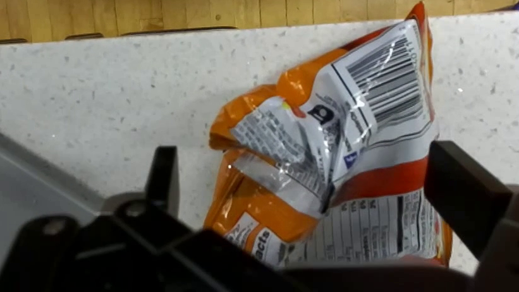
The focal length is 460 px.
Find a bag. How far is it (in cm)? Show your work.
Location: (375, 159)
Edge pixels: (224, 154), (433, 134)
Span in pixels = √((433 - 224)² + (154 - 134)²) = 210 px
Actual span ≈ 8.8 cm
Depth = focal length · actual span / span in pixels = 460 · 8.8 / 210 = 19.3 cm
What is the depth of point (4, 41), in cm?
119.0
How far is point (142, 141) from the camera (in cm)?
23.5
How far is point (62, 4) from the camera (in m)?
1.140
